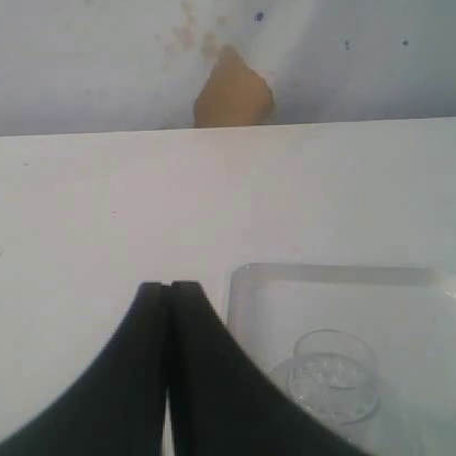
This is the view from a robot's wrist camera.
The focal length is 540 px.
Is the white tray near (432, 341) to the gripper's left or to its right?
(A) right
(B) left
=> A
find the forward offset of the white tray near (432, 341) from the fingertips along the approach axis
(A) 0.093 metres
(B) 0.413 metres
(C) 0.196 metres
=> C
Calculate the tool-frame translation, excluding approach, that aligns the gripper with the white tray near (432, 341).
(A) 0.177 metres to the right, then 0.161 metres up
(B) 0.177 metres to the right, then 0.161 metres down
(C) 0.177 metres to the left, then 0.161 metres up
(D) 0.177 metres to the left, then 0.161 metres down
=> B
